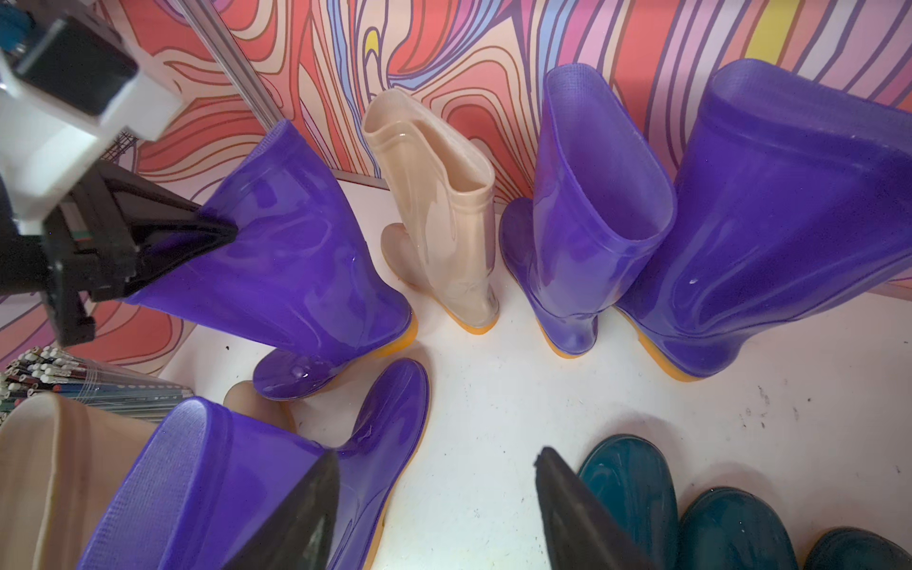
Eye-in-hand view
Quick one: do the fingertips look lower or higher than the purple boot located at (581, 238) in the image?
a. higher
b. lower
b
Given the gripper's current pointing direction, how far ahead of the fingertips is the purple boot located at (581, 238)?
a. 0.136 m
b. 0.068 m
a
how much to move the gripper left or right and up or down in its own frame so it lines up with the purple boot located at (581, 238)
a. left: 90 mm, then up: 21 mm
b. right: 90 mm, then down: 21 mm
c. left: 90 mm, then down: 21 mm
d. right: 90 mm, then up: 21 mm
d
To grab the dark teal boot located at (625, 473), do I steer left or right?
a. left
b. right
b
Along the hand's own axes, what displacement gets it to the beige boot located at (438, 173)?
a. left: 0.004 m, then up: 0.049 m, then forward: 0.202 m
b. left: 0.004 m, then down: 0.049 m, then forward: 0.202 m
a
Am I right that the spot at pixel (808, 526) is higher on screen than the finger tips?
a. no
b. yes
a
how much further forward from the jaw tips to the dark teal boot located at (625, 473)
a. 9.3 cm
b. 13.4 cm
b
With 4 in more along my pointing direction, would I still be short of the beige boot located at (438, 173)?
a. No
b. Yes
b
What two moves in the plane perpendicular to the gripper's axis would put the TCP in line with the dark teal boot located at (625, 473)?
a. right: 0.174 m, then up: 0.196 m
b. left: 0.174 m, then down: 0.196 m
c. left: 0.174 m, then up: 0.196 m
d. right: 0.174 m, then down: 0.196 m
d
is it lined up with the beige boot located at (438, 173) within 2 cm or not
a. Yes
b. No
b
